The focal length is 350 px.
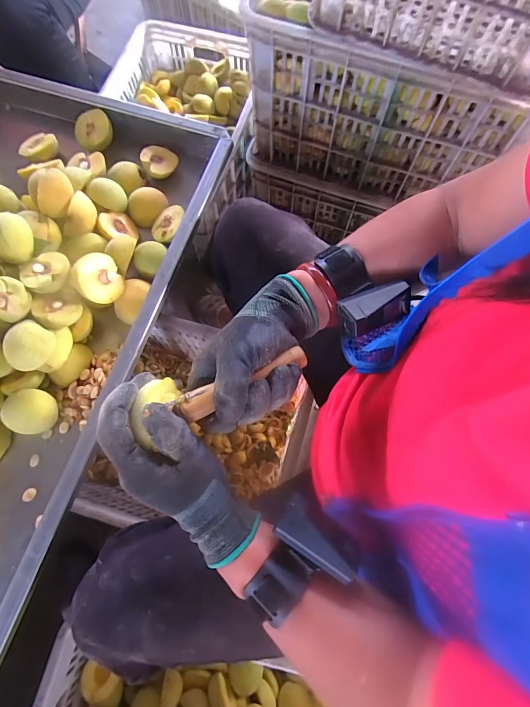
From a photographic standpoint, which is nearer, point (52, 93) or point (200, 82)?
point (52, 93)

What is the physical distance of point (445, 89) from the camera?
1.645 feet

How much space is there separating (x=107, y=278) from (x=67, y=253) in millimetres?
94

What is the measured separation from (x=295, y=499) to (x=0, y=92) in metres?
0.85

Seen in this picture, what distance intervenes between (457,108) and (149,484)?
0.65 meters

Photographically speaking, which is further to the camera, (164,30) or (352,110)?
(164,30)

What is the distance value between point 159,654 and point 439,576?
0.939ft

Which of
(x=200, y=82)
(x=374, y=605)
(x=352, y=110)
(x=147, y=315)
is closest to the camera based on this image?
(x=374, y=605)

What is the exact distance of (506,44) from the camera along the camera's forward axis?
425mm

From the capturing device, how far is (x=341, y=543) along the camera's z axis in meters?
0.27

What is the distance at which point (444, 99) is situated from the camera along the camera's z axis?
20.34 inches

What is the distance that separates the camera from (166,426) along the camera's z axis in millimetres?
249

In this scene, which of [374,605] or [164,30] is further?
[164,30]

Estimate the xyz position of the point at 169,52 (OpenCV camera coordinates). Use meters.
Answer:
(-0.257, -0.809, 0.944)

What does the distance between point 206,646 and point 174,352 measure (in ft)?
1.86

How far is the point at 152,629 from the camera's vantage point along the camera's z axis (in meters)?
0.32

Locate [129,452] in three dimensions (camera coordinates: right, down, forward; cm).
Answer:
(-9.6, 7.0, 25.0)

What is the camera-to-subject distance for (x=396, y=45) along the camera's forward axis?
1.591ft

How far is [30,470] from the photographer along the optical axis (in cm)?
46.2

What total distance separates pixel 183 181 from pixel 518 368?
62.8cm

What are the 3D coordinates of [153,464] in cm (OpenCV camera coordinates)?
(-8.0, 8.0, 25.2)

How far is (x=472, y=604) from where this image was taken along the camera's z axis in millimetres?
178

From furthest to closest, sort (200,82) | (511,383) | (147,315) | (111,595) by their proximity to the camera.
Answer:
(200,82)
(147,315)
(111,595)
(511,383)
